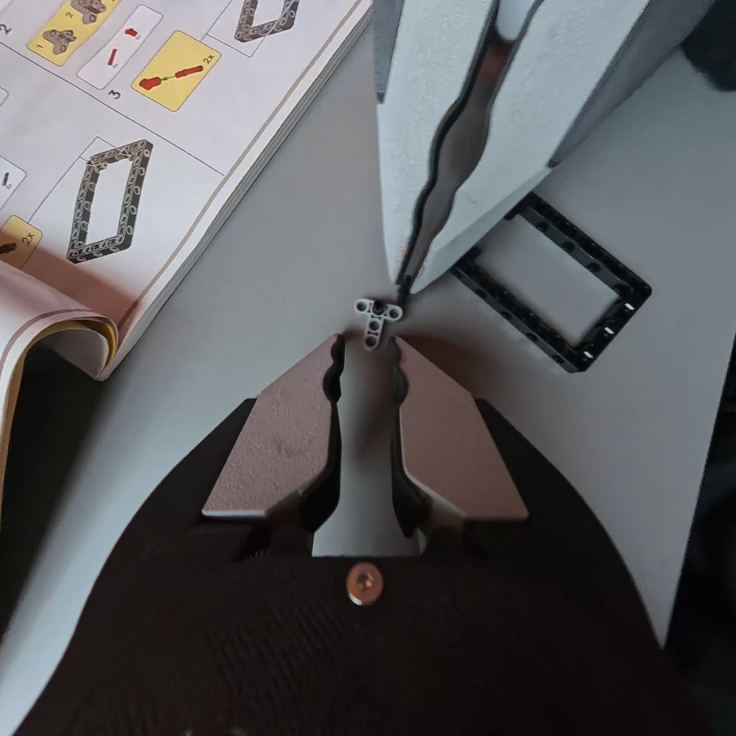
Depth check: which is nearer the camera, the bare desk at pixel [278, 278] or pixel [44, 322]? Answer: pixel [44, 322]
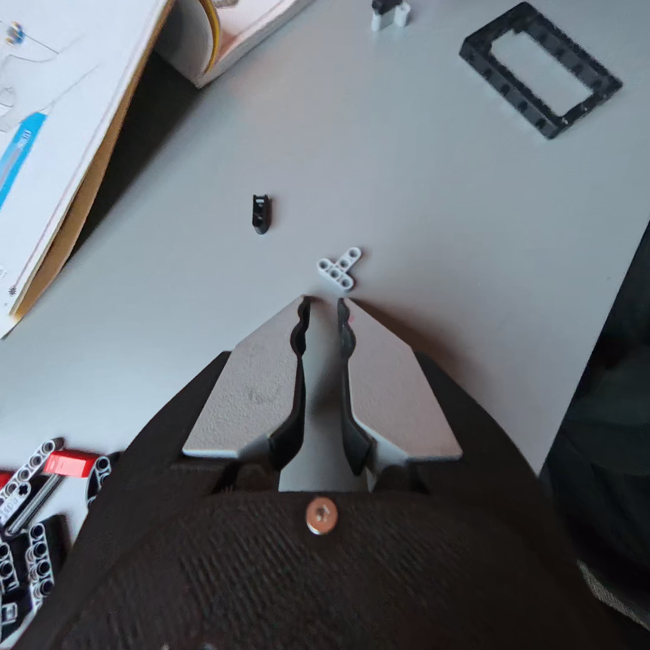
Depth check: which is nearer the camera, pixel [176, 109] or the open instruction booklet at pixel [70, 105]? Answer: the open instruction booklet at pixel [70, 105]
